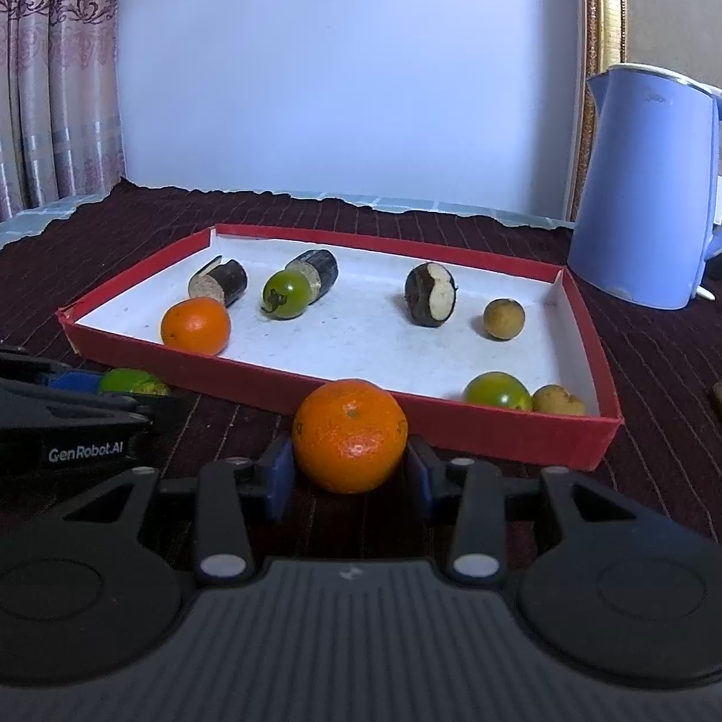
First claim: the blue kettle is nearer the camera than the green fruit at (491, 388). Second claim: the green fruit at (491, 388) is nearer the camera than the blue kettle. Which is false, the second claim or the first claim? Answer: the first claim
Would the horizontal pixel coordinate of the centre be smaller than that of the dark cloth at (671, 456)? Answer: yes
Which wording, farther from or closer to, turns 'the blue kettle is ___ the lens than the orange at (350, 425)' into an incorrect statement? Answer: closer to
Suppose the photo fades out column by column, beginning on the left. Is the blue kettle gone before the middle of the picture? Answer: no
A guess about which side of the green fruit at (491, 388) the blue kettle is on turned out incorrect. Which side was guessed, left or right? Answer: left
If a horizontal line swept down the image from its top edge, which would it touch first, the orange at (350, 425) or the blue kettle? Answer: the blue kettle
